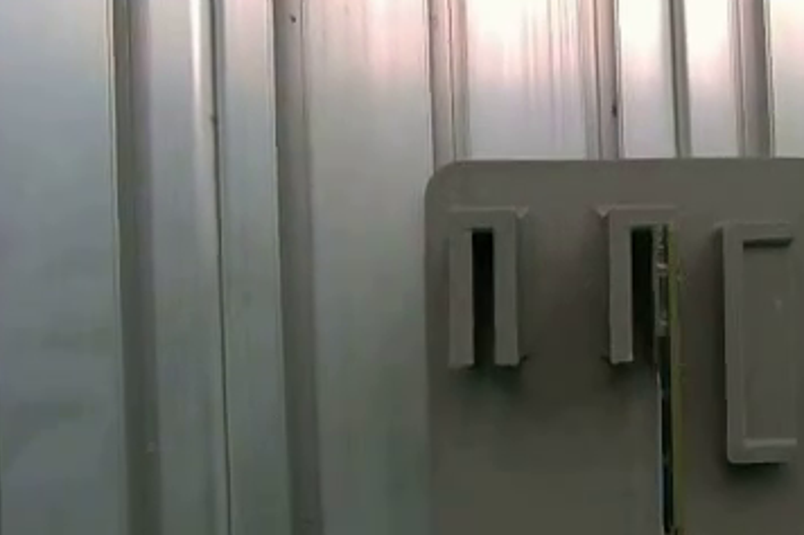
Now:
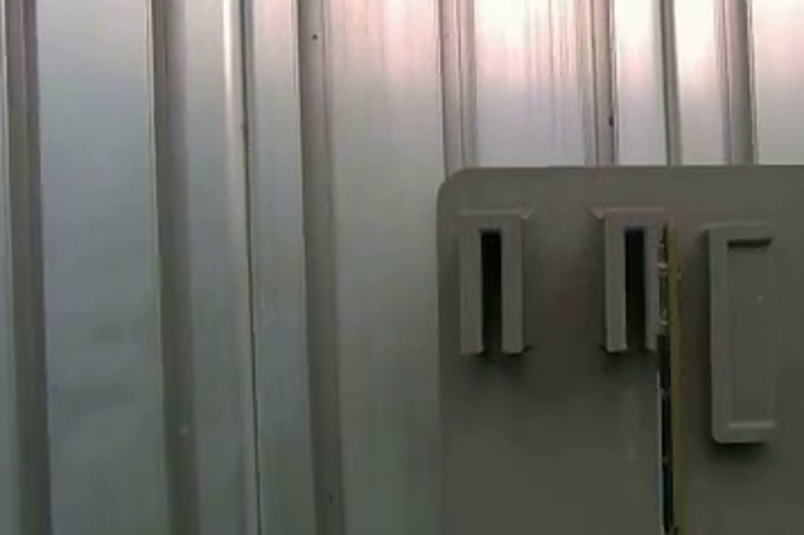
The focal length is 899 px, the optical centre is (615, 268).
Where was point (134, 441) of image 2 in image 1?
[92, 461]
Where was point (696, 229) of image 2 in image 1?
[709, 227]
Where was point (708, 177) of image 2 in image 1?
[721, 170]
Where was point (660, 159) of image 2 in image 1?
[668, 151]
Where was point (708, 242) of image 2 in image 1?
[721, 242]
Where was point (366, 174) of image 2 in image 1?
[348, 169]
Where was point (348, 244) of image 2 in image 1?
[328, 246]
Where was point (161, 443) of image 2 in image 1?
[122, 464]
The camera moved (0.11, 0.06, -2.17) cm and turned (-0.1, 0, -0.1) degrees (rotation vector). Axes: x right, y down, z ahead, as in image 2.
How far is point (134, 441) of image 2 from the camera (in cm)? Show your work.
In image 1: (92, 461)
Lens distortion: small
Corrected for the turn = (92, 461) rotated by (0.1, 0, 0.1) degrees = (92, 458)
Parallax in x = 92 - 134 = -42 px
Pixels from centre = 92 - 615 = -523 px
Depth = (focal length × move right - pixels from centre × move ahead) / parallax = (899 × 0.11 - (-523) × (-2.17)) / (-42) = (98.89 - 1134.91) / (-42) = -1036.02 / (-42) = 24.7 cm
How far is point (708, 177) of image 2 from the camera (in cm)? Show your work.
In image 1: (721, 170)
Lens distortion: small
Corrected for the turn = (721, 170) rotated by (0.1, 0, 0.1) degrees = (721, 169)
Parallax in x = 721 - 708 = 13 px
Pixels from centre = 721 - 615 = 106 px
Depth = (focal length × move right - pixels from centre × move ahead) / parallax = (899 × 0.11 - 106 × (-2.17)) / 13 = (98.89 - (-230.02)) / 13 = 328.91 / 13 = 25.3 cm
